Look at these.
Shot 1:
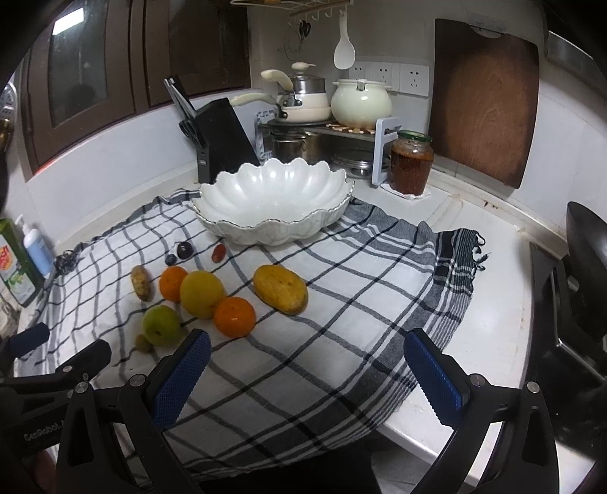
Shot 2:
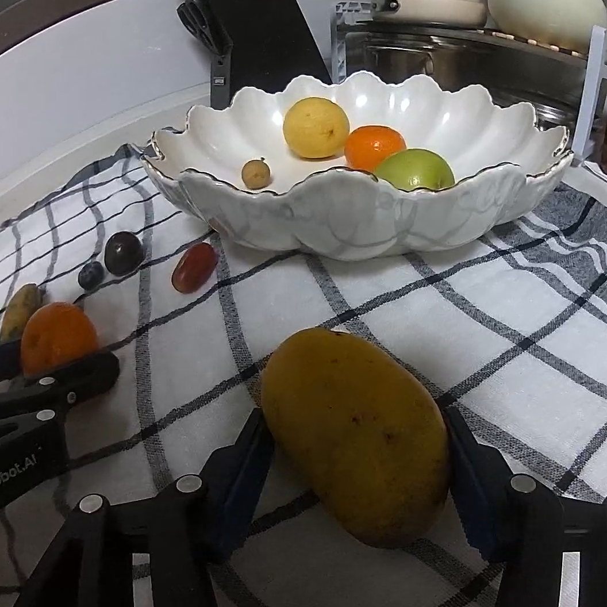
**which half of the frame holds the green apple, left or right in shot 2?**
right

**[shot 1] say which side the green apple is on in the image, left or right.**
left

